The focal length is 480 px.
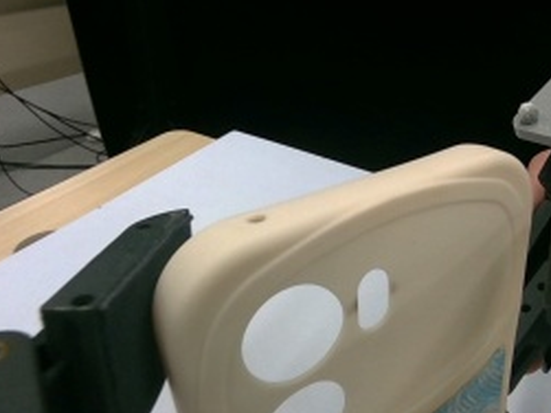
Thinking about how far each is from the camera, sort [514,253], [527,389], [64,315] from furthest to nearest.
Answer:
[527,389], [514,253], [64,315]

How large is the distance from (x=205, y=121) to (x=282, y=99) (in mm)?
309

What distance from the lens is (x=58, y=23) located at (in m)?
1.630

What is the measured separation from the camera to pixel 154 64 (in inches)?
52.70

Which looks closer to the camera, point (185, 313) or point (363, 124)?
point (185, 313)

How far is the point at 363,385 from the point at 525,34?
0.883m

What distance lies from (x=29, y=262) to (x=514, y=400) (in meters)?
0.363

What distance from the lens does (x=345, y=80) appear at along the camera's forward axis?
41.78 inches

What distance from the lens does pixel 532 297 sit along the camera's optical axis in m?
0.160

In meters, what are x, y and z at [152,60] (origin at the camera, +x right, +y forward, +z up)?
(-0.326, 1.326, 0.394)

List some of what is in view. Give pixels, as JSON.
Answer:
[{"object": "case", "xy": [363, 310]}]

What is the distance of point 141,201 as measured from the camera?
0.463 m

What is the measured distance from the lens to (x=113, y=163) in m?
0.566

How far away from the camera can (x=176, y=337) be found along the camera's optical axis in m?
0.072

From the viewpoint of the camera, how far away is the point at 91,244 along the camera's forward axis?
411 mm

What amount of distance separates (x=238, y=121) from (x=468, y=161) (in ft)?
4.207

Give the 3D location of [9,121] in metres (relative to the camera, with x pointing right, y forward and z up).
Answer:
(-1.048, 2.025, 0.338)
